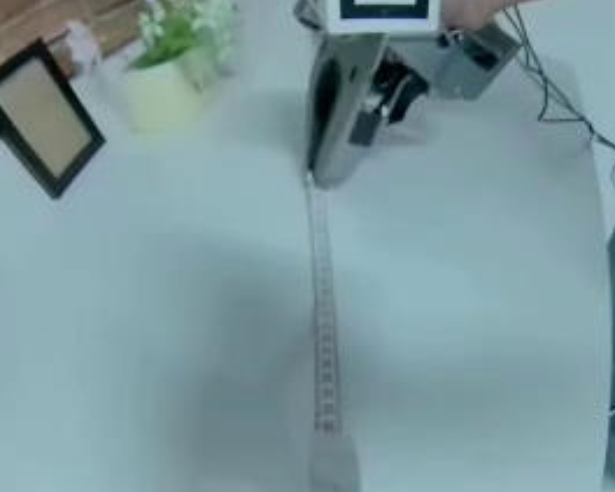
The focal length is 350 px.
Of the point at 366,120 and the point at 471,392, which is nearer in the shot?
the point at 471,392

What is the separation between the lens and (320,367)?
7.90 inches

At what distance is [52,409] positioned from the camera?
199 millimetres

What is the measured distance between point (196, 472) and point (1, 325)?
243 millimetres

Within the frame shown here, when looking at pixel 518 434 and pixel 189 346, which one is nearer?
pixel 518 434

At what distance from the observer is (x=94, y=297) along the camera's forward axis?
0.26 m

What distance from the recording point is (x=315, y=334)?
21.7cm

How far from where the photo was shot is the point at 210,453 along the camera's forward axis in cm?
17.1

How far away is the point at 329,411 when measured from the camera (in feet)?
0.59

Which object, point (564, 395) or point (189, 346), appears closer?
point (564, 395)

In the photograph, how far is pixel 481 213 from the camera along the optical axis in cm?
27.4

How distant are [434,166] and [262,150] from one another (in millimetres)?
169

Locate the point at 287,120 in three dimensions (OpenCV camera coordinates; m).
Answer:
(-0.022, -0.142, 0.406)

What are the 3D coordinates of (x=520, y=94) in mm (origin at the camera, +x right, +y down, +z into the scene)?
(267, -209, 419)

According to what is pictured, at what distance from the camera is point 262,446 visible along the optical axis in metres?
0.17

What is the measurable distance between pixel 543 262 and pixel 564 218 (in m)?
0.06

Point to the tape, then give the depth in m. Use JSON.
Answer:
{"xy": [324, 332], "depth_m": 0.217}

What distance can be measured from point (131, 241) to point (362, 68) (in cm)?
22.8
